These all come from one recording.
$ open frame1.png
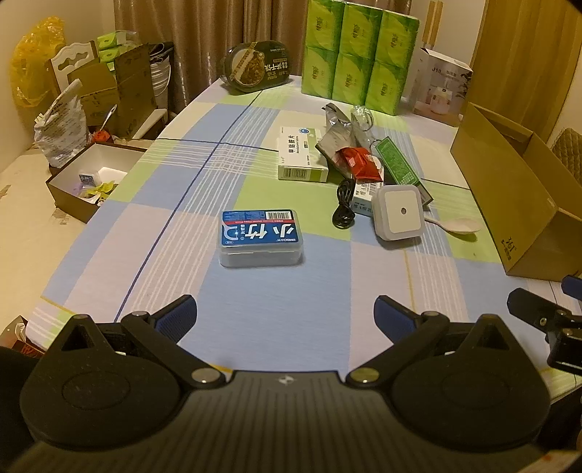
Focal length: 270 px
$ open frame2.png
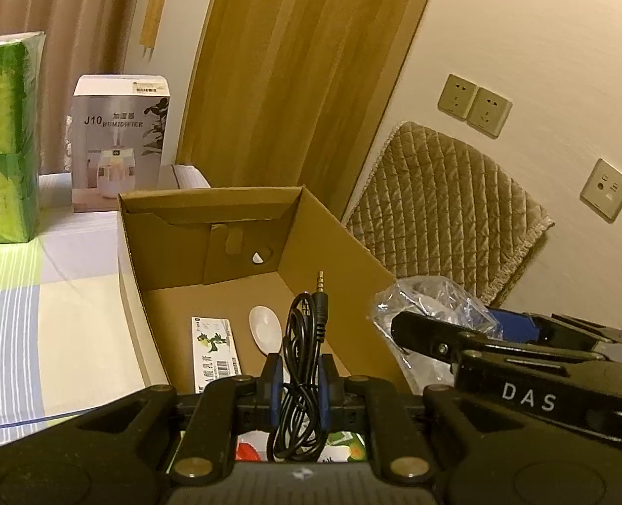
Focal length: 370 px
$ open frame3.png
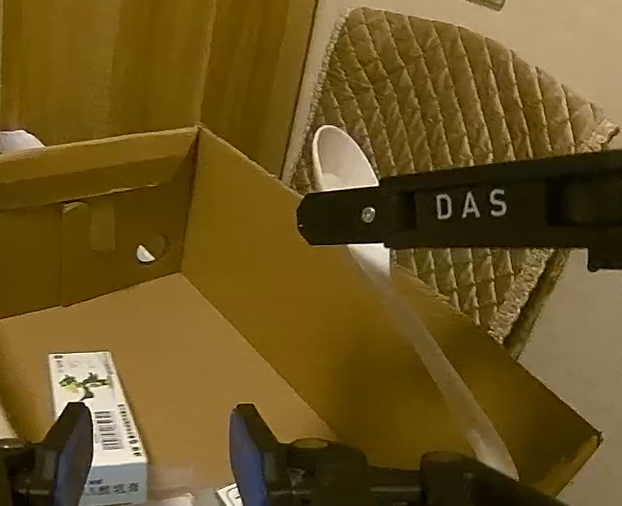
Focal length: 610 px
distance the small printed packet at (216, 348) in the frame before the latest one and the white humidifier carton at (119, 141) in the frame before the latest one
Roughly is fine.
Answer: Roughly 13 in.
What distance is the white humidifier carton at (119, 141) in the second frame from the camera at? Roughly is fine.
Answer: Roughly 17 in.
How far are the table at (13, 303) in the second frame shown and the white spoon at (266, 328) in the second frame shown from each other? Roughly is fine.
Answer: Roughly 12 in.
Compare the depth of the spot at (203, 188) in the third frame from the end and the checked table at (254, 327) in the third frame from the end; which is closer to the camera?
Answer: The checked table at (254, 327) in the third frame from the end.
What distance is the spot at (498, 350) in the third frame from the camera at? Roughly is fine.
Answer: Roughly 11 in.
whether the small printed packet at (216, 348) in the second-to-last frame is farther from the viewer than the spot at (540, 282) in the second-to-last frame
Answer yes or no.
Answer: No.
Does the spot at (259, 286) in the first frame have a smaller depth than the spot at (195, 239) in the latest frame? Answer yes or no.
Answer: Yes.
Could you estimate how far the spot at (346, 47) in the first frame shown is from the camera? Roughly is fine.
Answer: Roughly 20 in.
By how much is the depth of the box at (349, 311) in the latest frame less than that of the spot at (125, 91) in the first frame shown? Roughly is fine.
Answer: 21 in.
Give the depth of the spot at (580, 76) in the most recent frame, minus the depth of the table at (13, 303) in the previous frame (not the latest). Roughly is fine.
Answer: 14 in.
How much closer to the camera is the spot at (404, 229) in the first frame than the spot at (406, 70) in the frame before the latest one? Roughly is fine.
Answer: 20 in.
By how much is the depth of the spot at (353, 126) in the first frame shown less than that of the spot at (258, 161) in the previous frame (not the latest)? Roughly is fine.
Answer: 15 in.
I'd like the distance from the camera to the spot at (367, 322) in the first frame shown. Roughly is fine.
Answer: Roughly 10 in.
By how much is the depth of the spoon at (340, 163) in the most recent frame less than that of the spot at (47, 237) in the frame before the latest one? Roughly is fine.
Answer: 6 in.
